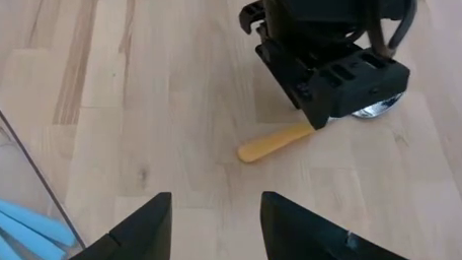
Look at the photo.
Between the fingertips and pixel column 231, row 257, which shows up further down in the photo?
Pixel column 231, row 257.

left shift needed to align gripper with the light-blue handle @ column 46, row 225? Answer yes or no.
Yes.

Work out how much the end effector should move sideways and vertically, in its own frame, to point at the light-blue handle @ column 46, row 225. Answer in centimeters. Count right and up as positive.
-13.4, -11.0

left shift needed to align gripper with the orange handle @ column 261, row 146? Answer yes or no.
No.

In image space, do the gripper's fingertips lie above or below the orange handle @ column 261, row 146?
Below.

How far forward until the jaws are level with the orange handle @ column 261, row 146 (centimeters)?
21.2

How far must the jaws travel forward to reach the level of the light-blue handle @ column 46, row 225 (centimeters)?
15.2

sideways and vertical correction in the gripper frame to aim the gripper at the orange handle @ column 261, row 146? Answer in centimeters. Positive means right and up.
6.7, -5.8

